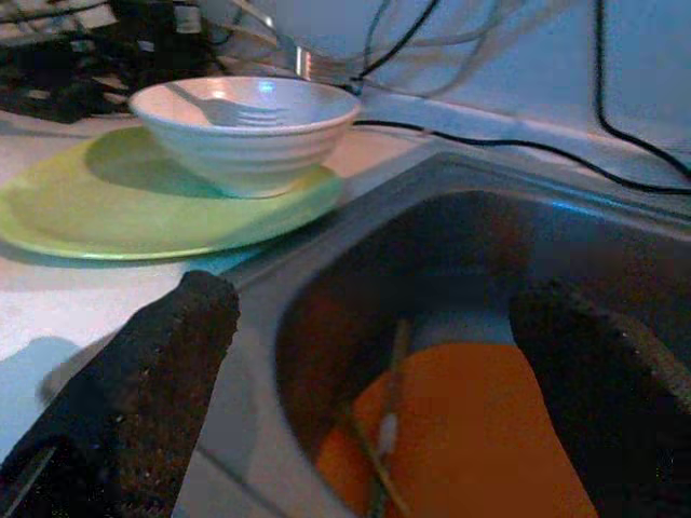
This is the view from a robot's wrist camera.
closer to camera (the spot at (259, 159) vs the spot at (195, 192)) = spot at (259, 159)
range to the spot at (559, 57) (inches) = 16.3
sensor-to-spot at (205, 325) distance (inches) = 3.2
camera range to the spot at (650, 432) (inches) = 2.6
